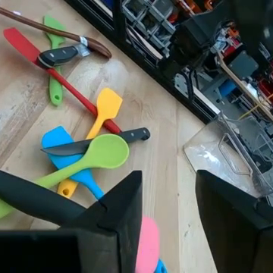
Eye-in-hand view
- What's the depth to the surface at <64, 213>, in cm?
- 20.2 cm
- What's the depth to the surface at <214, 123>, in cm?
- 42.6 cm
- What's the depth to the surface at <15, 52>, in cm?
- 32.4 cm
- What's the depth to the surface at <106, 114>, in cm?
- 35.4 cm
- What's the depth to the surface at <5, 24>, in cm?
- 34.1 cm
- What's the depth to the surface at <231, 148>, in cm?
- 40.4 cm
